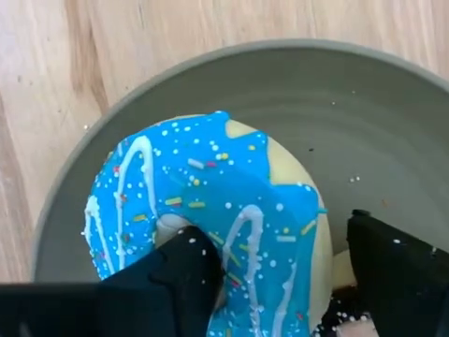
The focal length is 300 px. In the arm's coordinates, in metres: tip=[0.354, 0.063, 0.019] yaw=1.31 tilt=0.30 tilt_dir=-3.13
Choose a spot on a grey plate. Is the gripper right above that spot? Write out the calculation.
Grey plate: pixel (404, 122)
Going straight down, the gripper lands at: (285, 221)
Offset right in the image: about 0.047 m
Offset up in the image: about 0.036 m
Image right, in the arm's axes = (cos(yaw), sin(yaw)) = (cos(1.31), sin(1.31)) = (0.258, 0.966)
Image up, in the arm's axes = (-sin(yaw), cos(yaw)) = (-0.966, 0.258)
Move = offset right * image right + offset up * image up = 0.047 * (0.258, 0.966) + 0.036 * (-0.966, 0.258) = (-0.023, 0.055) m
Goal = tip + move = (0.354, 0.063) + (-0.023, 0.055) = (0.331, 0.118) m
Distance to move = sqrt((-0.023)^2 + 0.055^2) = 0.060 m
Lined up (within 0.02 m)? 0.060 >= 0.02, so no
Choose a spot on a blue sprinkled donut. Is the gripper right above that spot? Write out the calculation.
Blue sprinkled donut: pixel (212, 220)
Going straight down, the gripper lands at: (285, 221)
Offset right in the image: about -0.020 m
Offset up in the image: about 0.006 m
Image right, in the arm's axes = (cos(yaw), sin(yaw)) = (cos(1.31), sin(1.31)) = (0.258, 0.966)
Image up, in the arm's axes = (-sin(yaw), cos(yaw)) = (-0.966, 0.258)
Move = offset right * image right + offset up * image up = -0.020 * (0.258, 0.966) + 0.006 * (-0.966, 0.258) = (-0.011, -0.018) m
Goal = tip + move = (0.354, 0.063) + (-0.011, -0.018) = (0.343, 0.045) m
Distance to move = sqrt((-0.011)^2 + (-0.018)^2) = 0.021 m
Lined up (within 0.02 m)? 0.021 >= 0.02, so no
